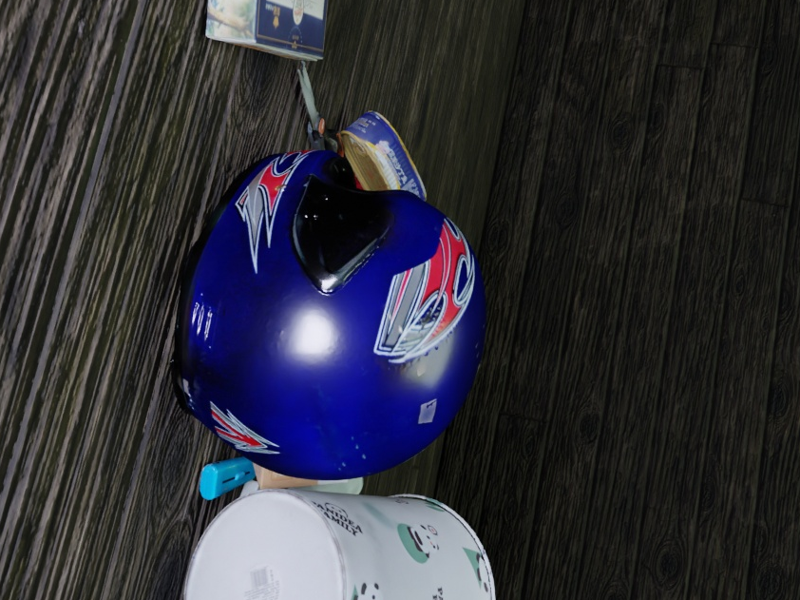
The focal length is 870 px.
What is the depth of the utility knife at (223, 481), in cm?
89.4
